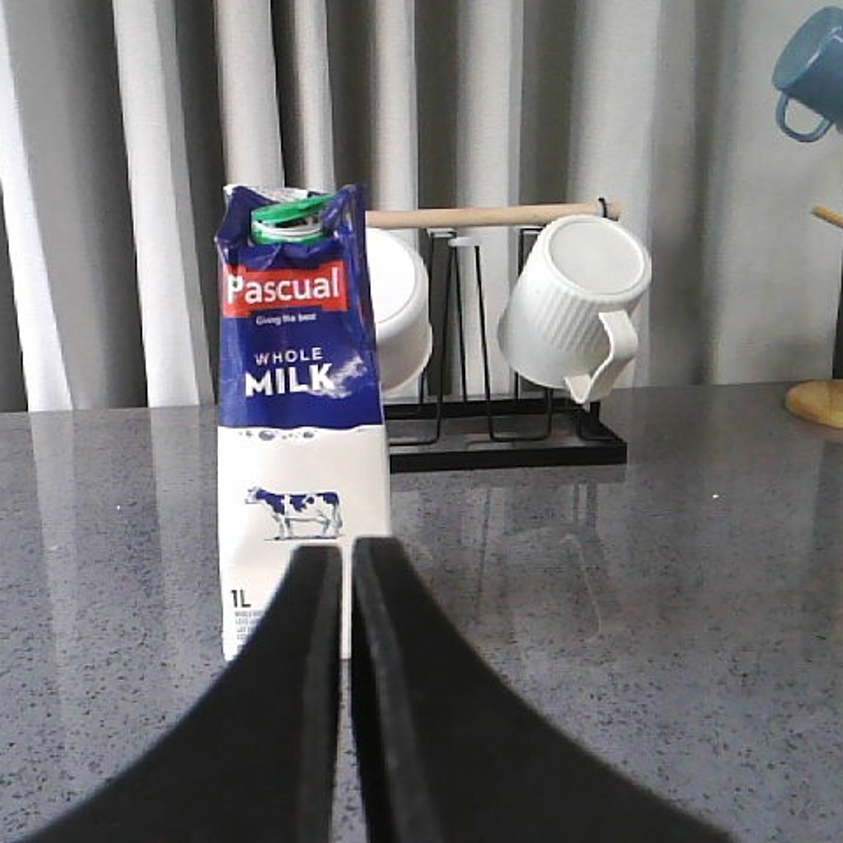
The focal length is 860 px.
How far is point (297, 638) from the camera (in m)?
0.089
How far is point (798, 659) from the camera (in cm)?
37.0
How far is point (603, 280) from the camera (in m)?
0.538
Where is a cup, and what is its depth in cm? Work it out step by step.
Pixel: (566, 332)
Endpoints: (545, 385), (619, 224)
Apparent span = √((619 - 545)² + (385 - 224)²) = 177 px
Physical span ≈ 11.8 cm
Depth = focal length · physical span / apparent span = 860 · 11.8 / 177 = 57.3 cm
